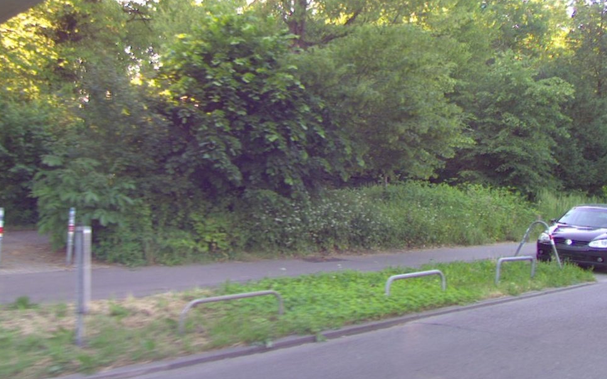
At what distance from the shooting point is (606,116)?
3327cm

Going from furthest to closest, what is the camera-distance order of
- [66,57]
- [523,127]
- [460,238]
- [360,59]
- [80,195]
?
[523,127] > [66,57] > [460,238] > [360,59] > [80,195]

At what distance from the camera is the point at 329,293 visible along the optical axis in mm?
8905

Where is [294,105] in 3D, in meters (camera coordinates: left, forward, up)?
(0.22, 13.24, 1.68)

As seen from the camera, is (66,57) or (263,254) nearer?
(263,254)

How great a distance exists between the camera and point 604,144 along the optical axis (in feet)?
107

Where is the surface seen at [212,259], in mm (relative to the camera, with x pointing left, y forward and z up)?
(1724, 11675, -1287)

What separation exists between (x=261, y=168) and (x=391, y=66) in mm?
4161

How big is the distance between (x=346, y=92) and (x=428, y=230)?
589 centimetres

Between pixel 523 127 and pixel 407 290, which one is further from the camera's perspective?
pixel 523 127

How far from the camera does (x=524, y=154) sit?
87.6 feet

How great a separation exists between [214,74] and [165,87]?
3.49 ft

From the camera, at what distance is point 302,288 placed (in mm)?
8862

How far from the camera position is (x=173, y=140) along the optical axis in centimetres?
1223

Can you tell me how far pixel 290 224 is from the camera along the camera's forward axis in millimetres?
13940

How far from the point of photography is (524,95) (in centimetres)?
2768

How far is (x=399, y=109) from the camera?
47.7ft

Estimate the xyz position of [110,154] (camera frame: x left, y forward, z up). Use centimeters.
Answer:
(378, 1186, 67)

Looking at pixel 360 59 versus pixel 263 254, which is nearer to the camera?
pixel 263 254

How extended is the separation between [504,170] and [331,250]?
51.3ft

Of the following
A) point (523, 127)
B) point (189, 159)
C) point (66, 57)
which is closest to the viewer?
point (189, 159)

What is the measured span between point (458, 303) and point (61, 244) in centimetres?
744

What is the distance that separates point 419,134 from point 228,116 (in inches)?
232
